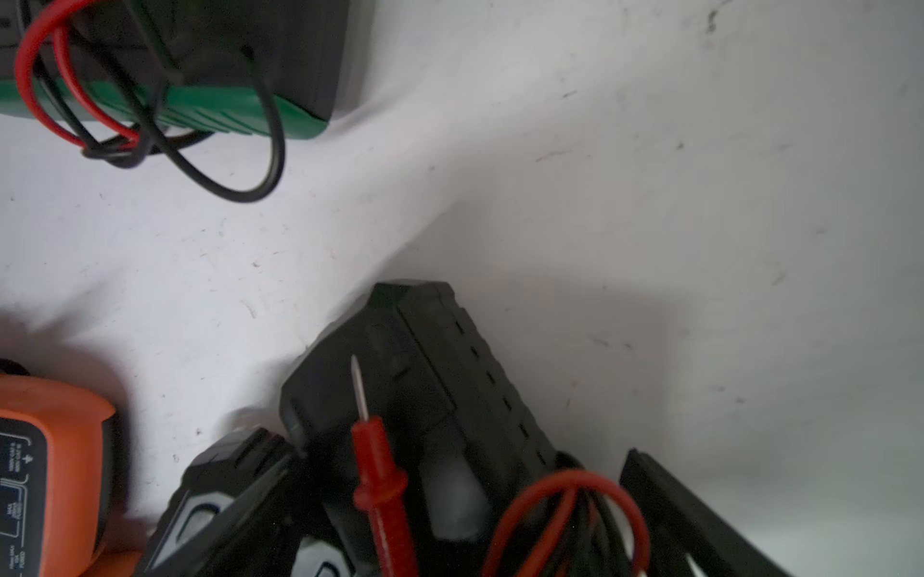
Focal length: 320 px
Check: the green multimeter at (199, 107) lies to the left of the end effector?
[1] No
[2] Yes
Answer: [2]
Report the distance the green multimeter at (199, 107) lies ahead of the fingertips along the gripper's heading.
[1] 38 millimetres
[2] 22 millimetres
Answer: [1]
